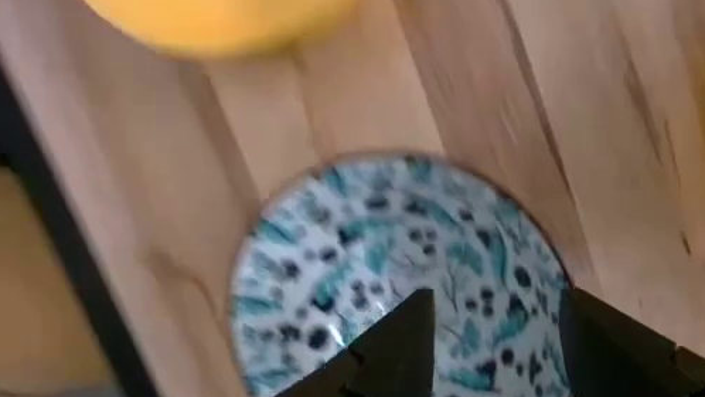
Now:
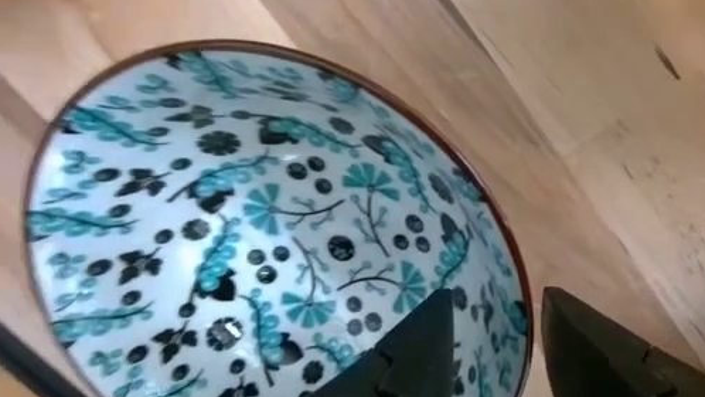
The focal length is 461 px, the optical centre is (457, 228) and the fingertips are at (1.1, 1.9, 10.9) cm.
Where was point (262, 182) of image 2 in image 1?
[387, 235]
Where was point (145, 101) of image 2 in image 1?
[370, 176]
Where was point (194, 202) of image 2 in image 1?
[338, 236]
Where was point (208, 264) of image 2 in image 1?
[327, 283]
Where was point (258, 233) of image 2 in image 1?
[367, 270]
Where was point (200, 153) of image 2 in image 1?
[360, 206]
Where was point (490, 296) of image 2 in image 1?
[542, 359]
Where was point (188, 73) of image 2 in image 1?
[412, 171]
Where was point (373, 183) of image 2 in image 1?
[466, 258]
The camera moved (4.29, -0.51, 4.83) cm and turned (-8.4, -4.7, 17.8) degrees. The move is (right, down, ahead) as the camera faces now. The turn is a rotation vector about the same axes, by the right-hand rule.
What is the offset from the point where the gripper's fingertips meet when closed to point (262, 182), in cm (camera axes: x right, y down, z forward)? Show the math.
Match in image 1: (387, 235)
Lens distortion: small
Corrected for the turn = (387, 235) rotated by (8.4, 4.7, -17.8) degrees = (420, 184)
Shift in x = 420 − 262 = 158 px
Pixels from centre = 420 − 457 = -37 px
Depth = (focal length × move right − pixels from centre × move ahead) ÷ shift = (461 × 4.29 − (-37) × 4.83) ÷ 158 = (1977.69 − (-178.71)) ÷ 158 = 2156.4 ÷ 158 = 13.6 cm
Right of the camera = (x − centre x) × depth ÷ focal length = (262 − 457) × 13.6 ÷ 461 = -5.8 cm
Down from the camera = (y − centre y) × depth ÷ focal length = (182 − 228) × 13.6 ÷ 461 = -1.4 cm
Offset = (right, down, depth) − fingertips = (-5.8, -1.4, 13.6) − (1.1, 1.9, 10.9) = (-6.9, -3.3, 2.7) cm
If I closed now, would that point be between the fingertips? no
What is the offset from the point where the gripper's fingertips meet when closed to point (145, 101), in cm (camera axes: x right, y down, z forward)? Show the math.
Match in image 1: (370, 176)
Lens distortion: small
Corrected for the turn = (370, 176) rotated by (8.4, 4.7, -17.8) degrees = (384, 132)
Shift in x = 384 − 145 = 239 px
Pixels from centre = 384 − 457 = -73 px
Depth = (focal length × move right − pixels from centre × move ahead) ÷ shift = (461 × 4.29 − (-73) × 4.83) ÷ 239 = (1977.69 − (-352.59)) ÷ 239 = 2330.28 ÷ 239 = 9.8 cm
Right of the camera = (x − centre x) × depth ÷ focal length = (145 − 457) × 9.8 ÷ 461 = -6.6 cm
Down from the camera = (y − centre y) × depth ÷ focal length = (101 − 228) × 9.8 ÷ 461 = -2.7 cm
Offset = (right, down, depth) − fingertips = (-6.6, -2.7, 9.8) − (1.1, 1.9, 10.9) = (-7.7, -4.6, -1.1) cm
If I closed now, would that point be between the fingertips? no
